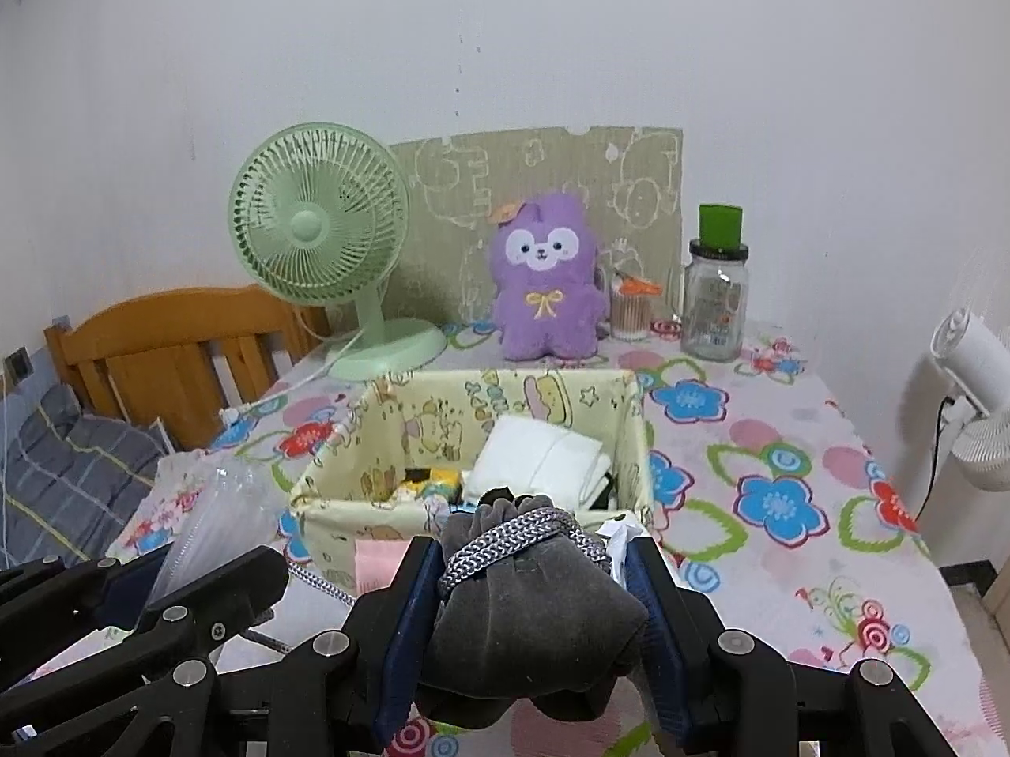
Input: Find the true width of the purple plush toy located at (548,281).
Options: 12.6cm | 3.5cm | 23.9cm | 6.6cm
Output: 12.6cm
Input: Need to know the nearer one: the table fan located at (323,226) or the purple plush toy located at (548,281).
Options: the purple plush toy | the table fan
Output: the table fan
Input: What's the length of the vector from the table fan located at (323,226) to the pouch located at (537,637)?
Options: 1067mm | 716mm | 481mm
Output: 481mm
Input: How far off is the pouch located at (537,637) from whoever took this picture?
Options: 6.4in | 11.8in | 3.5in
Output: 3.5in
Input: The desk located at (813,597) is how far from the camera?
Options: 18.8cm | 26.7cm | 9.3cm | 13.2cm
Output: 26.7cm
